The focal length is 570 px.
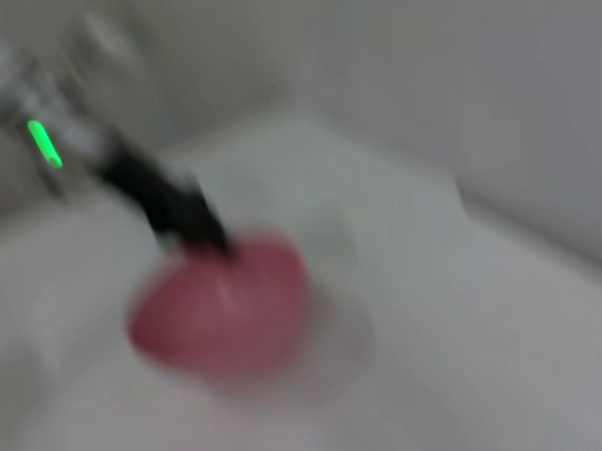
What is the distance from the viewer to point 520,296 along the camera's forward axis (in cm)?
47.9

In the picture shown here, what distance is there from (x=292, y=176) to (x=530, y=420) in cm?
44.6

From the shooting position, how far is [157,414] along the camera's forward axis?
0.469 m

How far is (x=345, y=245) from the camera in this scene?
594 millimetres

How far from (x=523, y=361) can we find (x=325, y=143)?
45.1 cm

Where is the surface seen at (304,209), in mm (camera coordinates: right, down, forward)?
(-4, -20, 673)

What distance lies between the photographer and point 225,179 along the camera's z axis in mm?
788

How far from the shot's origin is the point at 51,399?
0.514m

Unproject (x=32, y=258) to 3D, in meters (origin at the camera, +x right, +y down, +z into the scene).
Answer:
(-0.353, 0.041, 0.738)

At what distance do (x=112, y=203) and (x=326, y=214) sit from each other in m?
0.338

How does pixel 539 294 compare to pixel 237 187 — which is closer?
pixel 539 294

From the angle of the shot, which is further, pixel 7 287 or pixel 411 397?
pixel 7 287

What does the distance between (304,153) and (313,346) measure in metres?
0.365

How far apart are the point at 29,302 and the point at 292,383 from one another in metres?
0.366

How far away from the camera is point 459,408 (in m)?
0.406

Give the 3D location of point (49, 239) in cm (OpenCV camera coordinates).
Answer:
(-34.6, 1.7, 77.1)

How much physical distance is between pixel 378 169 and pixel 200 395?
356 millimetres

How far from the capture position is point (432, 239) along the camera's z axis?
568 mm

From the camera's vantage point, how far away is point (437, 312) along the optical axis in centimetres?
48.7

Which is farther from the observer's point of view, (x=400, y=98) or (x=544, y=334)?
(x=400, y=98)

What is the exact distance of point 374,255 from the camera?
569mm
